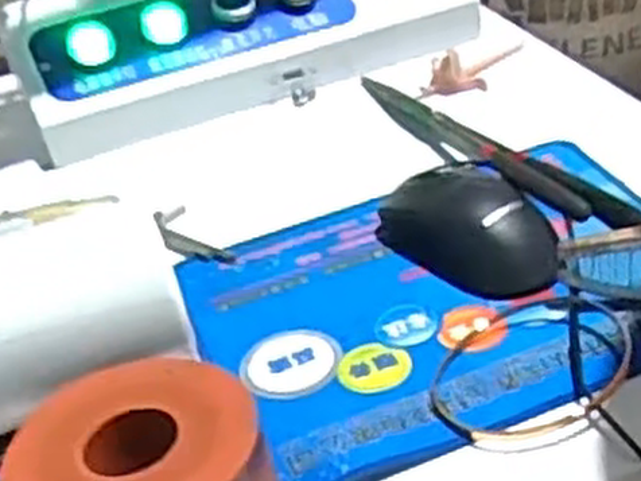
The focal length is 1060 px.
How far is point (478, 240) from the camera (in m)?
0.554
